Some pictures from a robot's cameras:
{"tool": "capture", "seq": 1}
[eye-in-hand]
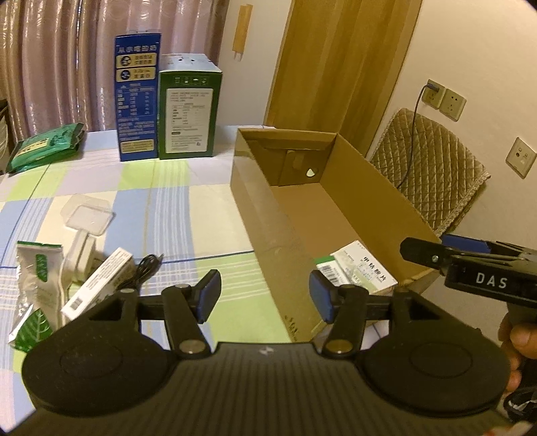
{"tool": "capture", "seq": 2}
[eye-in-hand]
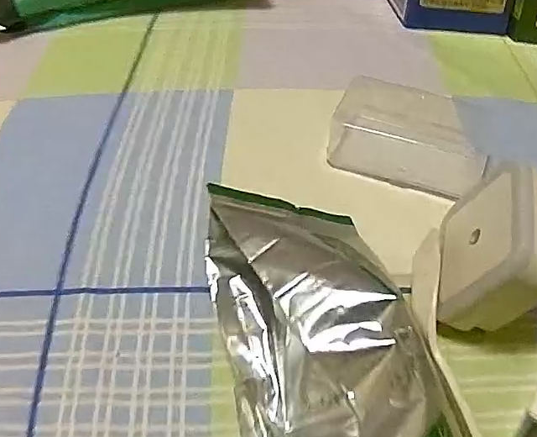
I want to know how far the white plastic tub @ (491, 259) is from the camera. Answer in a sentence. In this image, the depth of the white plastic tub @ (491, 259) is roughly 9.2 in.
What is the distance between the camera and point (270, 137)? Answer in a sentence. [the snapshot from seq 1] Point (270, 137) sits 16.9 in from the camera.
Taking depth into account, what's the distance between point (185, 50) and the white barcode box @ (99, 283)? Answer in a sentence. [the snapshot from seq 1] The distance of point (185, 50) from the white barcode box @ (99, 283) is about 51.9 in.
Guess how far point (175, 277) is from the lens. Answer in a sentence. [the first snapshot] The camera sees point (175, 277) at a depth of 12.7 in.
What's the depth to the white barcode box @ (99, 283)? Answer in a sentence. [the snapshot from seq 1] The white barcode box @ (99, 283) lies at roughly 9.7 in from the camera.
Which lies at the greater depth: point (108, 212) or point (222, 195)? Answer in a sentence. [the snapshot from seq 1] Checking point (108, 212) against point (222, 195), the farther from the camera turns out to be point (222, 195).
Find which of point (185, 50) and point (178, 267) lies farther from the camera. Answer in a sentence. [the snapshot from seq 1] Depth comparison of point (185, 50) and point (178, 267): the farther is point (185, 50).
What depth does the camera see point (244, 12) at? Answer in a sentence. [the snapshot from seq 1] The z-distance from the camera to point (244, 12) is 29.4 in.
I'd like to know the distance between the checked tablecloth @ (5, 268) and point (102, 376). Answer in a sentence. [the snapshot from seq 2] Point (102, 376) lies at a distance from the checked tablecloth @ (5, 268) of about 3.3 in.
